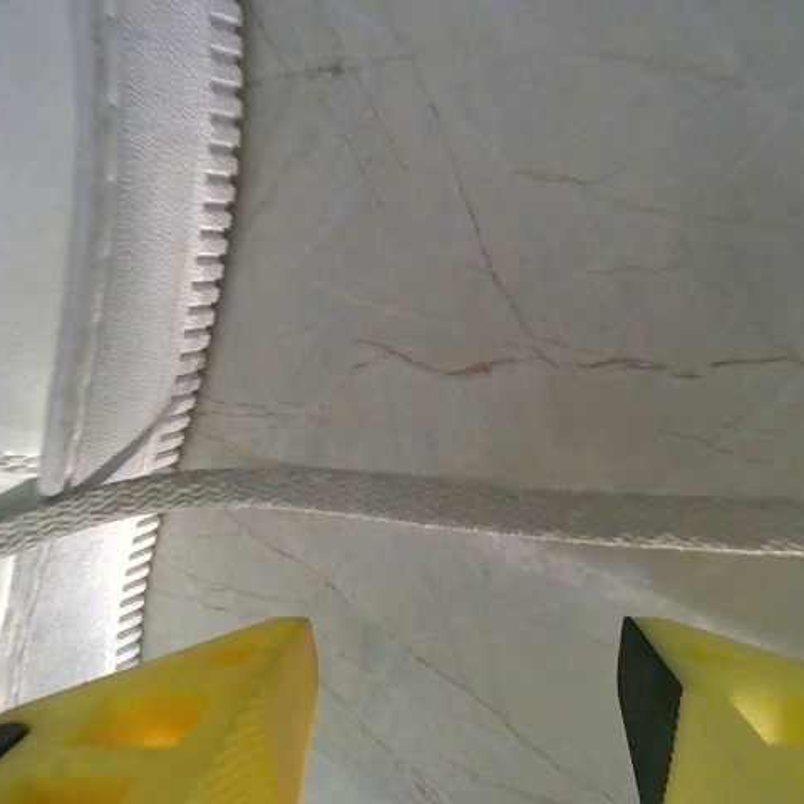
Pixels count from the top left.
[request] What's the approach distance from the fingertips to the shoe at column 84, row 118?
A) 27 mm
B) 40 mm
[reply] B)
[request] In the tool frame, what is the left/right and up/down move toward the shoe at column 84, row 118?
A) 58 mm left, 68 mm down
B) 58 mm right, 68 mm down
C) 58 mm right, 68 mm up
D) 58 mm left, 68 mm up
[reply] D)
